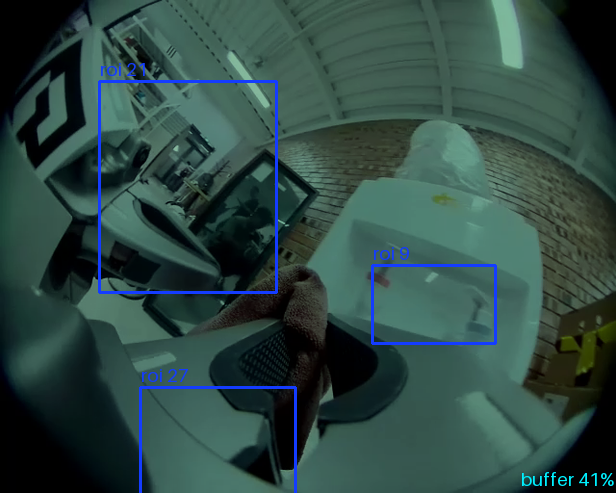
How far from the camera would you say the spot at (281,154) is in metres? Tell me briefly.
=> Roughly 1.8 m.
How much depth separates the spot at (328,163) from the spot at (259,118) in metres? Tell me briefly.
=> About 1.6 m.
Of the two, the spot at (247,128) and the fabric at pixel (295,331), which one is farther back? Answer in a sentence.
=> The spot at (247,128) is the farther one.
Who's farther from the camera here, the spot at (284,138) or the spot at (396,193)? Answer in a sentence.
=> It's the spot at (284,138).
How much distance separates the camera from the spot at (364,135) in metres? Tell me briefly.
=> About 1.2 m.
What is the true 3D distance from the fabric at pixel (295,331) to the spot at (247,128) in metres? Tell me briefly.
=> ~4.2 m
